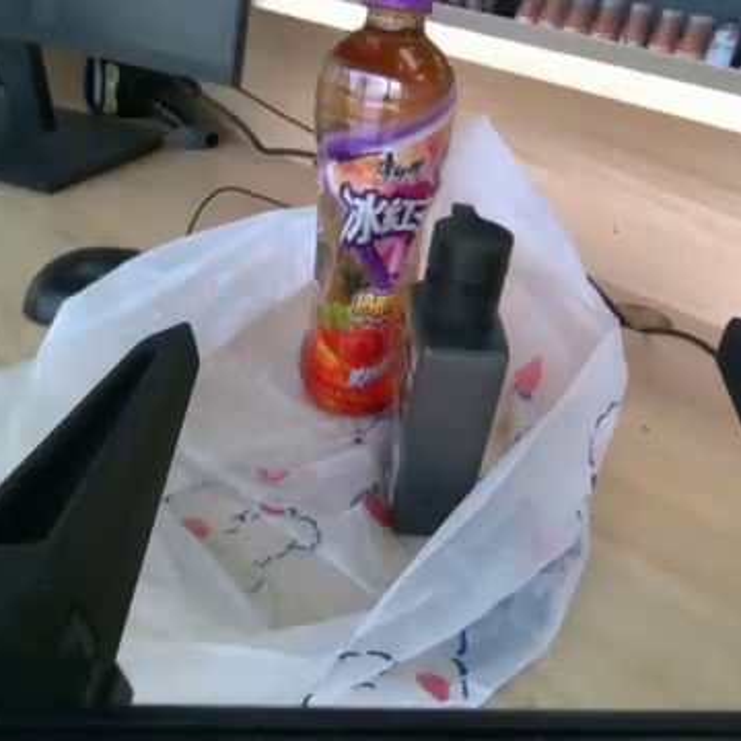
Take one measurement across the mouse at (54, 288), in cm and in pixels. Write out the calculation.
True span: about 6.0 cm
Opposite edges: (25, 311), (106, 248)
Span in pixels = sqrt((106 - 25)^2 + (311 - 248)^2) = 103 px
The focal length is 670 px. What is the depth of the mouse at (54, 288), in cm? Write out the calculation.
Depth = focal length * true span / span in pixels = 670 * 6.0 / 103 = 39.0 cm
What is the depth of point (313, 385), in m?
0.365
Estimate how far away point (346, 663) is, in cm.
21.2
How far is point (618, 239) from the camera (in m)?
0.512
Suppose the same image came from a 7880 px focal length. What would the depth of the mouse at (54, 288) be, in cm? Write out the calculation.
Depth = focal length * true span / span in pixels = 7880 * 6.0 / 103 = 459.0 cm
